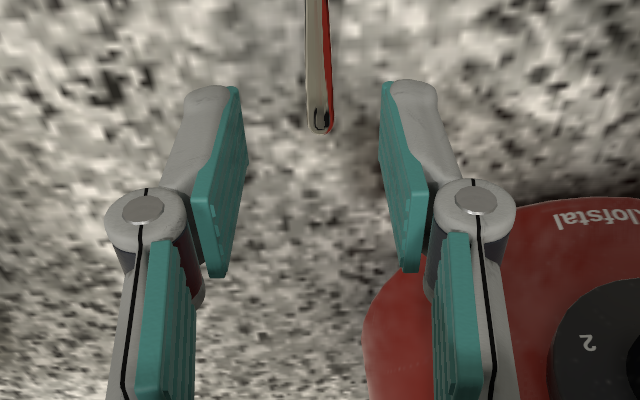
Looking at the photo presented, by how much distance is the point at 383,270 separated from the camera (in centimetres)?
24.5

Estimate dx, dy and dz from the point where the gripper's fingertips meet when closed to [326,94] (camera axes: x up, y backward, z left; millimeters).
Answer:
(23, -43, -4)

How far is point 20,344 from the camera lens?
281 millimetres

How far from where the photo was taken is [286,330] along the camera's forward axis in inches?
10.87

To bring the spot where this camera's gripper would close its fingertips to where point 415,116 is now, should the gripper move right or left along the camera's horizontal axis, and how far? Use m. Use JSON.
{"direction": "right", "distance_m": 0.024}

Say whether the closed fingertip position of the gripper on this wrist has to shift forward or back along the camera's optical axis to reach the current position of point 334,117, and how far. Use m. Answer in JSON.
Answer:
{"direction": "forward", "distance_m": 0.050}

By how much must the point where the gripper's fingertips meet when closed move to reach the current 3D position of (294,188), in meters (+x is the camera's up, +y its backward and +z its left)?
(-0.007, -0.074, 0.008)

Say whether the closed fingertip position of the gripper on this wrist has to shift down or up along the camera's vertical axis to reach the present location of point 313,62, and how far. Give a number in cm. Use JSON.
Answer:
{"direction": "up", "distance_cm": 3.1}

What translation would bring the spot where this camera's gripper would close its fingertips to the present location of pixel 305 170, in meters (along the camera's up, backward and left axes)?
(0.000, -0.068, 0.003)

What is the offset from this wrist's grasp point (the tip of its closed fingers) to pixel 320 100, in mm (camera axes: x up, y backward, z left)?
(22, -44, -2)

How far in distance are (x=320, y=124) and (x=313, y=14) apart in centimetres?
4.1

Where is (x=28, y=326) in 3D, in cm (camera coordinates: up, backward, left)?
(-6.2, -27.0, 14.3)

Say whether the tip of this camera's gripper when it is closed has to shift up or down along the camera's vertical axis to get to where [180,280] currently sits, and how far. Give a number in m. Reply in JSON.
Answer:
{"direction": "down", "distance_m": 0.026}

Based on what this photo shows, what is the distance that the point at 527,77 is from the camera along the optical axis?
17.9 cm

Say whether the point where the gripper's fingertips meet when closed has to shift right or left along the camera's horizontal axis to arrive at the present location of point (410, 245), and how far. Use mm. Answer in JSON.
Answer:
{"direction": "right", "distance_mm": 21}

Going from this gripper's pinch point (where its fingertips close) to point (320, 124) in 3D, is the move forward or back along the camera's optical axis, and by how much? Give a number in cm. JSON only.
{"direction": "forward", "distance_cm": 5.0}

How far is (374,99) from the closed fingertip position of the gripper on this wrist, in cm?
5.6

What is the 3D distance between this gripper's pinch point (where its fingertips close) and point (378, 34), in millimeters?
54
